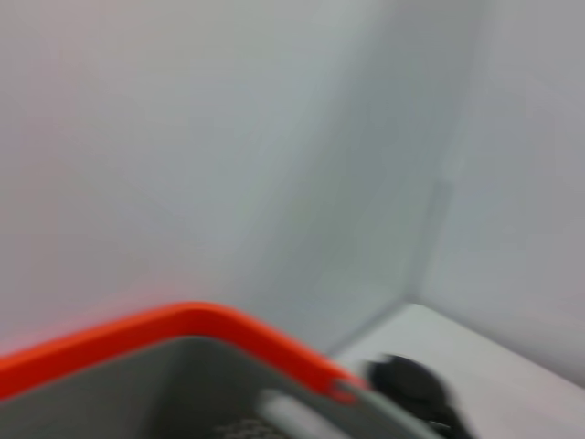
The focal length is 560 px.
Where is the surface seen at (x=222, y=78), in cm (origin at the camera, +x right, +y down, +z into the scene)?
(-4.6, -10.6, 40.8)

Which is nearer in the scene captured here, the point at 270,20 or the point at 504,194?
the point at 270,20

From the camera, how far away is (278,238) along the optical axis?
0.553 metres

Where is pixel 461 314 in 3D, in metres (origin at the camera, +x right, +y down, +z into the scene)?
(0.266, 0.138, 0.853)

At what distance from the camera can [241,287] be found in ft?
1.736

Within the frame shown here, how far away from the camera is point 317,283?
66.6 cm

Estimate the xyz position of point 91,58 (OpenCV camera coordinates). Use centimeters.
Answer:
(-10.9, -9.3, 31.6)

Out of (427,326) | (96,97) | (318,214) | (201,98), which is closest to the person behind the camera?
(96,97)

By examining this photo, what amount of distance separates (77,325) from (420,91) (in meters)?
0.515

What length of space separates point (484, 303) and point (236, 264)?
47.6 cm

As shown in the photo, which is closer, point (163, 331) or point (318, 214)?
point (163, 331)

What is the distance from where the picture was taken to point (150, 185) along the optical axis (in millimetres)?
385

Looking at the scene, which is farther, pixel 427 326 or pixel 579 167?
pixel 427 326

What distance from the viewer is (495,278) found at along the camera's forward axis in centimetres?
81.3

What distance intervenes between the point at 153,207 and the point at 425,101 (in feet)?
1.511

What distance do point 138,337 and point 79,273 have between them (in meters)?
0.067

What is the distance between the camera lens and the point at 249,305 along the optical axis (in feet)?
1.810

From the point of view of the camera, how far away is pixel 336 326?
2.477 feet

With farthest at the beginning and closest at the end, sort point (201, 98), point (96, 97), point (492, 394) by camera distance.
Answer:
point (492, 394)
point (201, 98)
point (96, 97)

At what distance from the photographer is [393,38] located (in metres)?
0.601

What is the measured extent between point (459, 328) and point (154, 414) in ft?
1.804

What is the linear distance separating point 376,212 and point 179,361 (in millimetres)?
397

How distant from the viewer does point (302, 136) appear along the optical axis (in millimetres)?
524
